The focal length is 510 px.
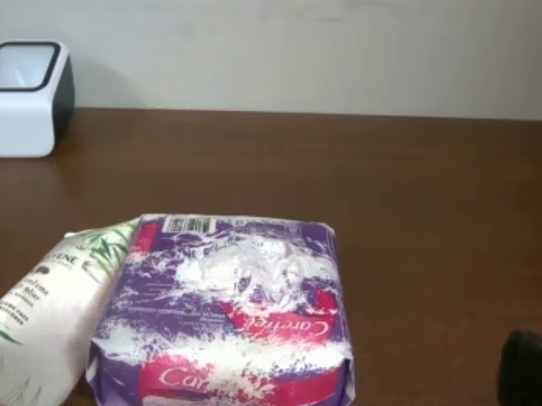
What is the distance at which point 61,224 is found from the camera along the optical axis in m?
0.412

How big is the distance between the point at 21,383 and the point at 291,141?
0.384 metres

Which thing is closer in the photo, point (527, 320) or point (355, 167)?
point (527, 320)

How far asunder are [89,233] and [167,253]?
8.9 cm

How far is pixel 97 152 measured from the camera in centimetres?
52.1

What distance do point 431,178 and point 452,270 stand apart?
0.139m

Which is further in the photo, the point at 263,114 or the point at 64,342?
the point at 263,114

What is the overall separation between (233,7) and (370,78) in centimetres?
18.3

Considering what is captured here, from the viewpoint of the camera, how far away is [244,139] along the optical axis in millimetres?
562

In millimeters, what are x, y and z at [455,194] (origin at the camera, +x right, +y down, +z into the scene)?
(170, -9, 486)

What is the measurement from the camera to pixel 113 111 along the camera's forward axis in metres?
0.609

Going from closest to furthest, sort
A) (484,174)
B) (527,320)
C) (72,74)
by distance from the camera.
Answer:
(527,320), (484,174), (72,74)

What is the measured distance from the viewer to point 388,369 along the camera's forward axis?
0.312 m

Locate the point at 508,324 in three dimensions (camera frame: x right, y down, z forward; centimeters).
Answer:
(15.5, 7.9, 34.9)

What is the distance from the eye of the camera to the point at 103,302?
31.4 centimetres

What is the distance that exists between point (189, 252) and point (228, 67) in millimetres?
358

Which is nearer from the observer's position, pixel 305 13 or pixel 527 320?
pixel 527 320

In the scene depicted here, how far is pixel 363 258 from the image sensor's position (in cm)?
39.7

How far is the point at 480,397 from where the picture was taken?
300 mm

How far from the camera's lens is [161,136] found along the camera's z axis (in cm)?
56.0

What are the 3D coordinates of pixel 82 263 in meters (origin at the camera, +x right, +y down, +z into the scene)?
(-0.121, 0.038, 0.318)

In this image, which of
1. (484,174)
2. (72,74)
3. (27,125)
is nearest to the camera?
(27,125)

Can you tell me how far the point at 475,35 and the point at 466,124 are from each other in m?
0.106
